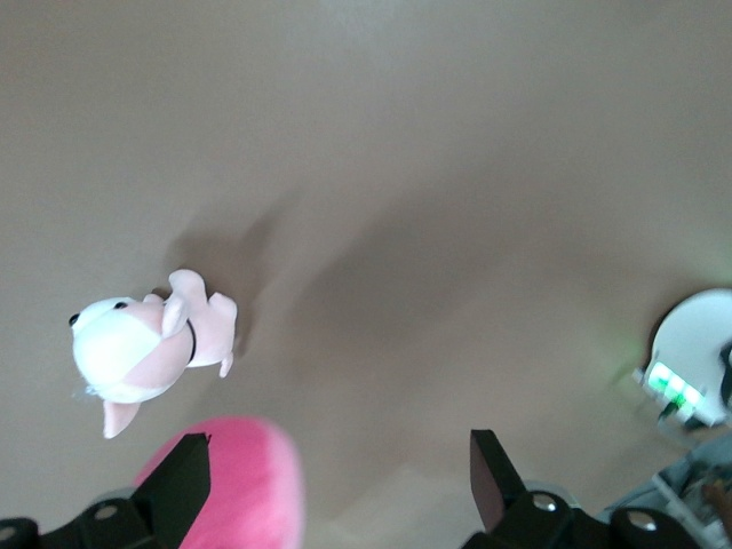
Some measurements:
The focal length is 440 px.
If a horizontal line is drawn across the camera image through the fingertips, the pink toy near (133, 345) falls above it.
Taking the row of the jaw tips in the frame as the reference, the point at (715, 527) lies below it.
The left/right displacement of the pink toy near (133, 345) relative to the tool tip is 8 inches left.
